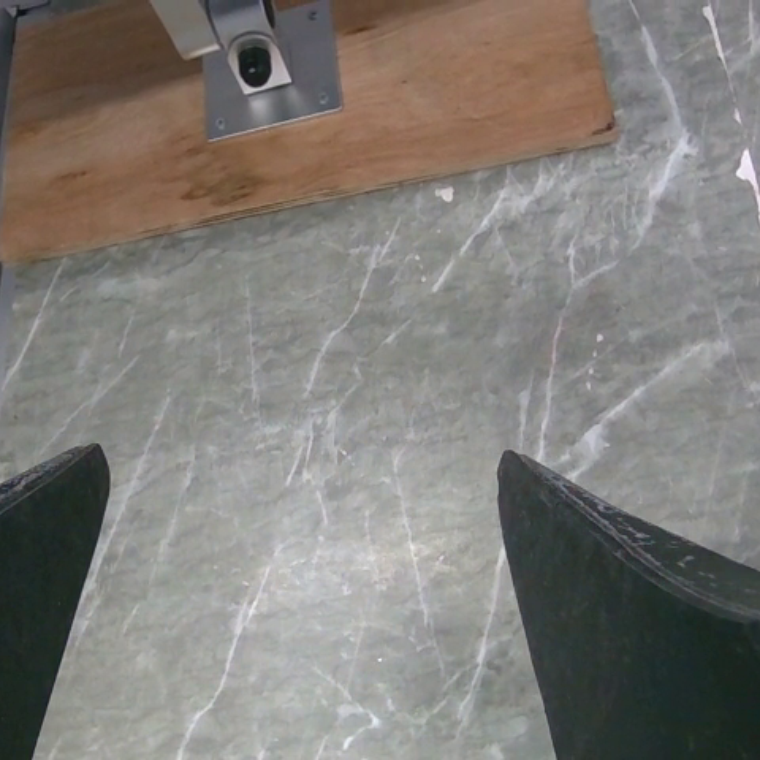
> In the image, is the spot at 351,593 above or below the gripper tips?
Below
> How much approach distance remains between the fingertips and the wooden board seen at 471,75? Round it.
37 centimeters
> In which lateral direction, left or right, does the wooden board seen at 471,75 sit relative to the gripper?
Right
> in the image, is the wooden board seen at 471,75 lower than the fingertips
No
